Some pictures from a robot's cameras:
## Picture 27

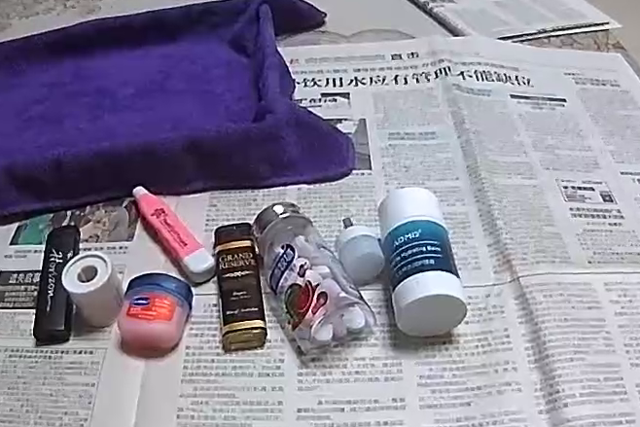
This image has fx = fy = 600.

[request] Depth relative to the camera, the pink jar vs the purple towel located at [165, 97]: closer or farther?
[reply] Closer
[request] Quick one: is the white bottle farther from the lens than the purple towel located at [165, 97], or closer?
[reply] Closer
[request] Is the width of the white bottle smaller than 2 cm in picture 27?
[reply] No
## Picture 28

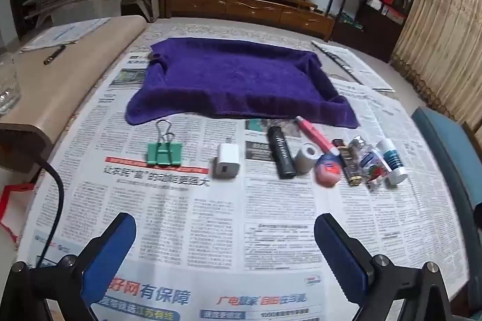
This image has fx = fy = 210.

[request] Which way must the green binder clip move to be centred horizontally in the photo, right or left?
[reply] Right
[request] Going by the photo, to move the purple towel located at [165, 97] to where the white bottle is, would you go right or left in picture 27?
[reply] Right
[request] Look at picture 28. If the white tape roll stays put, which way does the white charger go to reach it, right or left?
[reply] Right
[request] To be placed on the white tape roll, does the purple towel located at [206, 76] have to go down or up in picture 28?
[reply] Down
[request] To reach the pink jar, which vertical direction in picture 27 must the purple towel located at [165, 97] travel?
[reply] Down
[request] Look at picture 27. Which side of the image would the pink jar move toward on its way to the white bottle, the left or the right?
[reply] Right
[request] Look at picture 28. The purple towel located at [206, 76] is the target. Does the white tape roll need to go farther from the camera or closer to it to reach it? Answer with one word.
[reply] Farther
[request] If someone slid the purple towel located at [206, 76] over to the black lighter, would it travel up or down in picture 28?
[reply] Down
